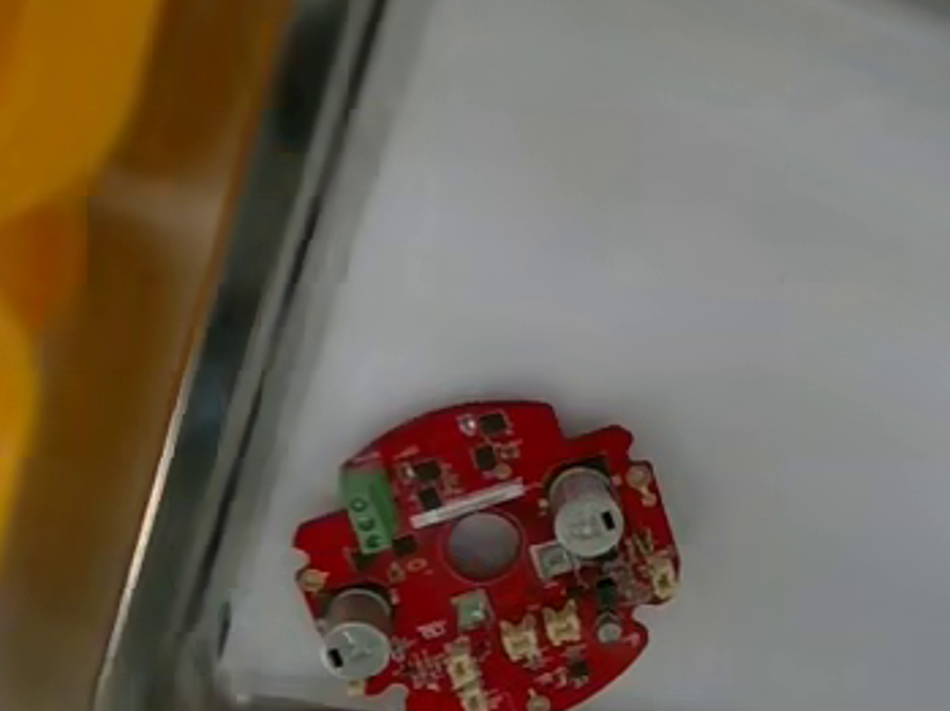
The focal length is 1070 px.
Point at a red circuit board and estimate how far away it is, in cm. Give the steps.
Position in the image: (409, 516)
Endpoints: (318, 621), (664, 506)
Apparent size = √((664 − 318)² + (621 − 506)²) = 365 px
Physical size ≈ 9.0 cm
Depth = focal length × physical size ÷ apparent size = 1070 × 9.0 ÷ 365 = 26.4 cm
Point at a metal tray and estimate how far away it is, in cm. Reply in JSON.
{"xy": [363, 1], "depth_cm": 19.6}
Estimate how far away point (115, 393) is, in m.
0.243
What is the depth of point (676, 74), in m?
0.232
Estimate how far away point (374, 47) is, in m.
0.218
